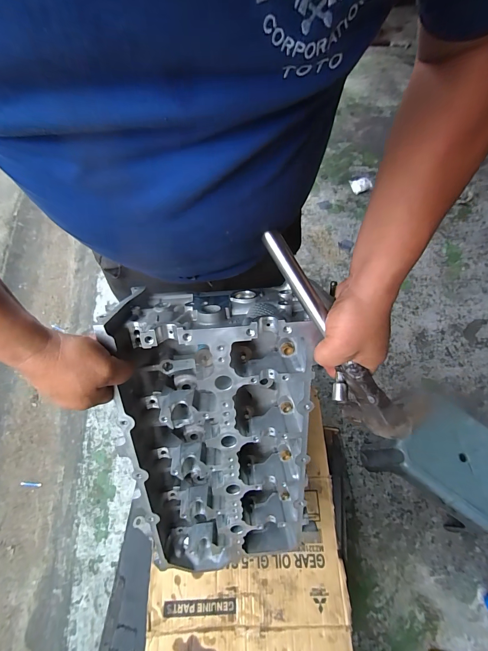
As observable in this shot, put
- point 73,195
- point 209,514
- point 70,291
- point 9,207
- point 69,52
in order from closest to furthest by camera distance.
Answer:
1. point 69,52
2. point 73,195
3. point 209,514
4. point 70,291
5. point 9,207

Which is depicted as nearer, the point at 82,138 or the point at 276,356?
the point at 82,138

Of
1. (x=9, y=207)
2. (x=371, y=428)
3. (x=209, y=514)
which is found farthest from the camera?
(x=9, y=207)

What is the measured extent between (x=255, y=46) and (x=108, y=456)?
118.5 cm

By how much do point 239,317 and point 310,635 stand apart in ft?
1.985

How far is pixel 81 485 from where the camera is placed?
1005 millimetres

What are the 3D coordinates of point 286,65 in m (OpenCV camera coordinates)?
(0.023, -0.143, 0.162)

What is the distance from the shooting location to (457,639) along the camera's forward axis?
82.8cm

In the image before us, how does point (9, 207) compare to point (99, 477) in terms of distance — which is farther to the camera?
point (9, 207)

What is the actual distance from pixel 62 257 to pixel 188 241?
5.000 feet

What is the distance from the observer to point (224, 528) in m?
0.475

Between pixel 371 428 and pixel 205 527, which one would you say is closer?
pixel 371 428

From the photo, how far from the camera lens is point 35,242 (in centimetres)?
148.1

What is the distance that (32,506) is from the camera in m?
1.014

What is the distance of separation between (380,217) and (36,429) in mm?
1352

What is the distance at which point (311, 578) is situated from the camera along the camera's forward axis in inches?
22.43

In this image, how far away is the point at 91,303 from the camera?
4.339ft

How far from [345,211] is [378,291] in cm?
141.7

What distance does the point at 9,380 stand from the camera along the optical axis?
1194 mm

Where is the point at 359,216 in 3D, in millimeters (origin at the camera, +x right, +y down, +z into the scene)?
(585, -554, 1491)

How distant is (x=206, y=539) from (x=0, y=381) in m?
1.150

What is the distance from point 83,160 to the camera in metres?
0.189

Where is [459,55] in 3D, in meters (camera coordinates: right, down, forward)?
(0.166, -0.208, 0.227)
